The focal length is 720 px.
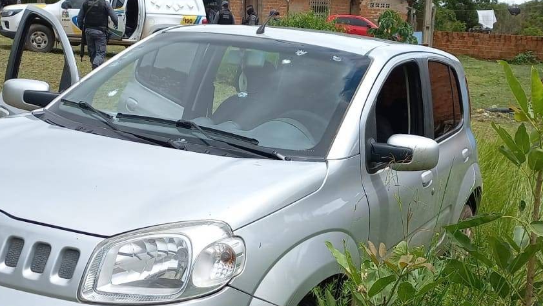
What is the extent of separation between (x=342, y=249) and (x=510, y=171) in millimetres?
3342

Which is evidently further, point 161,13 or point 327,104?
point 161,13

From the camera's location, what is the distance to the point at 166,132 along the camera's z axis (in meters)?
3.20

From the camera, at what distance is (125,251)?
224 centimetres

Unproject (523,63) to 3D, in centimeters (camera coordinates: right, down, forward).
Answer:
(956, -337, 2694)

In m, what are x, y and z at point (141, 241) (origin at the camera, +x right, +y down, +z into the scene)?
(-0.41, 0.28, 2.27)

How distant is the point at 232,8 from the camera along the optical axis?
40883mm

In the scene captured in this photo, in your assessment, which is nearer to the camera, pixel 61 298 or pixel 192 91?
pixel 61 298

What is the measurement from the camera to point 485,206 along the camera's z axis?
16.5 feet

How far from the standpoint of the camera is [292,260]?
246 centimetres

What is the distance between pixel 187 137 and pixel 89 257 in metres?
1.02

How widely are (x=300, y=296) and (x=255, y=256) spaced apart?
0.25m

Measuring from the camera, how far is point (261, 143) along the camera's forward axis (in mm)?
3074

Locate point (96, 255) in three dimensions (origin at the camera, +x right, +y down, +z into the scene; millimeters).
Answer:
(-533, 313, 2213)

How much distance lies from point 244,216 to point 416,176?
4.52 ft

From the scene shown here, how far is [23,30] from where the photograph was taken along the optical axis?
15.9 ft

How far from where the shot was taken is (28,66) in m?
14.1

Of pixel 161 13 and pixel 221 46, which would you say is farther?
pixel 161 13

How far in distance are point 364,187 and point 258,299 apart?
926mm

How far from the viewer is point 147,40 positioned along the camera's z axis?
4057 mm

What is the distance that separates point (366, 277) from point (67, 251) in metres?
0.97

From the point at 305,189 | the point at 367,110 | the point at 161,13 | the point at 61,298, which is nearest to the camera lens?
the point at 61,298

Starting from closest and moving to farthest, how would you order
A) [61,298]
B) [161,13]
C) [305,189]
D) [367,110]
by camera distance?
[61,298]
[305,189]
[367,110]
[161,13]
